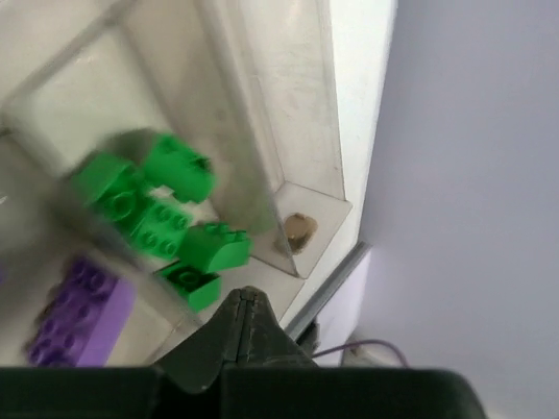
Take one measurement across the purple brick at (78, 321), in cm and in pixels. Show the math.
True span ≈ 3.6 cm
Endpoints: (50, 307), (115, 339)
Apparent span = √((115 − 50)² + (339 − 307)²) = 72 px
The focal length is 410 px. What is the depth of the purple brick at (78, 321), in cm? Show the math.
Distance = focal length × true span ÷ apparent span = 410 × 3.6 ÷ 72 = 20.5 cm
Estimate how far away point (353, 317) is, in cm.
81.8
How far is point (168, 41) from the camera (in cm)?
20.5
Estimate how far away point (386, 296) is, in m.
0.760
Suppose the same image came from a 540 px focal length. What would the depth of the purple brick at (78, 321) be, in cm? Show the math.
Distance = focal length × true span ÷ apparent span = 540 × 3.6 ÷ 72 = 27.0 cm
